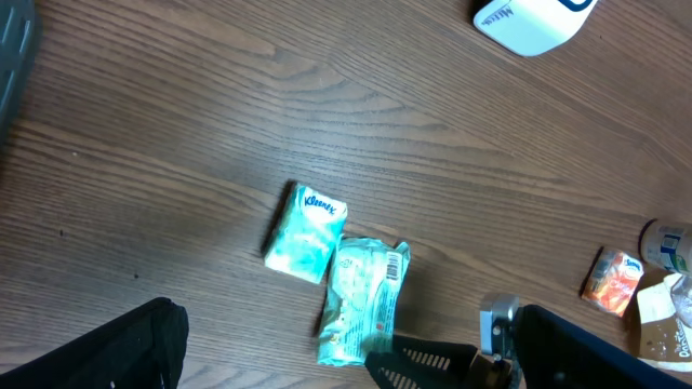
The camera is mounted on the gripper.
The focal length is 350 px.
Query: How far should the packet at pixel x=369, y=265 move left/right, up/down and forward/back, in the camera's frame, to reach where the barcode at pixel x=393, y=255 is? (in cm)
Result: right 2.3 cm, up 0.7 cm, forward 0.9 cm
Query: Is the packet less than 3.2 cm wide? (Y/N)
Result: N
